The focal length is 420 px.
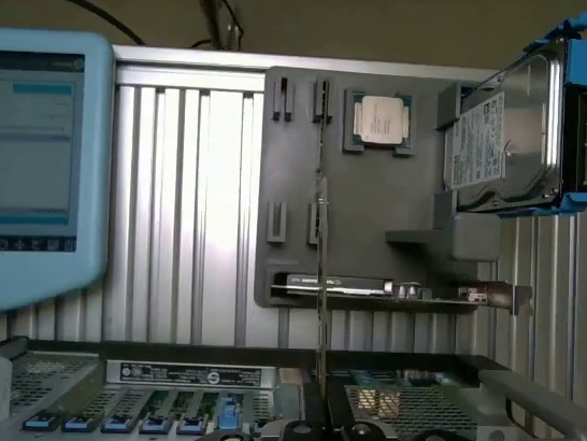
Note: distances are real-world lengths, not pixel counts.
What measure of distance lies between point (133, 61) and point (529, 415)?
419 mm

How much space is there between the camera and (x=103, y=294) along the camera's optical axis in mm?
368

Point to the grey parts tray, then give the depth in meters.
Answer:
(375, 200), 0.390 meters

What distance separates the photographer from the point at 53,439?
211 mm

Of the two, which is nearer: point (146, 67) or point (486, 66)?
point (146, 67)

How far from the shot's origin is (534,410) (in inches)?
10.52

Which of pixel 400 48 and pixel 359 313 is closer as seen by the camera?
pixel 359 313

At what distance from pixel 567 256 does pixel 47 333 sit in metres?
0.489

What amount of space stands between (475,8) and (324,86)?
1205 mm

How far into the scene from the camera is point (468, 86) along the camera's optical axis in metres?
0.363

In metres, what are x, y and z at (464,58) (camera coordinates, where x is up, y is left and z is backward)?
(0.491, -0.520, -1.298)

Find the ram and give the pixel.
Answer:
(320, 281)

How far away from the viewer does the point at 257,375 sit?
0.361 metres

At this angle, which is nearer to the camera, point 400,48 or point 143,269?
point 143,269

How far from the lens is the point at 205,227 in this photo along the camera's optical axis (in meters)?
0.382

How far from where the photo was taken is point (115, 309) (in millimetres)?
369

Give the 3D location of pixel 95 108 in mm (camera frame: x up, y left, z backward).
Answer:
(91, 161, -341)

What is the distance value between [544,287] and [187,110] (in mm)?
378

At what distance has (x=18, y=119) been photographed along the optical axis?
1.113 ft
